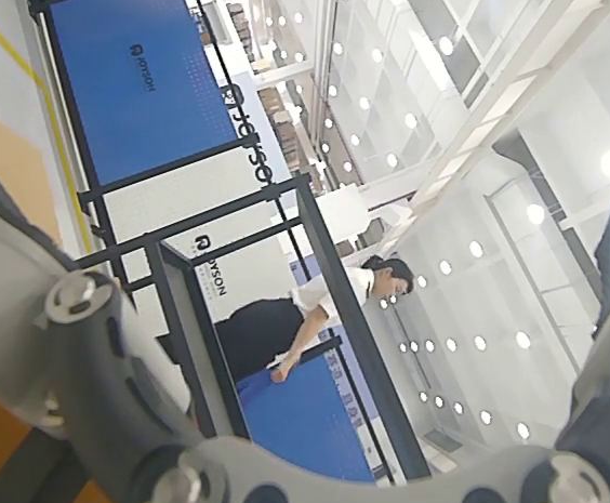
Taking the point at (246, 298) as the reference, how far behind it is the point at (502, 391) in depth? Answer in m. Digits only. 3.40
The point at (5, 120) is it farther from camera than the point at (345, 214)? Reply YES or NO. NO.
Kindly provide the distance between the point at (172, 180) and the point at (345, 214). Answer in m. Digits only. 2.87
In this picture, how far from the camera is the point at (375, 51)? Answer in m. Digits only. 5.85
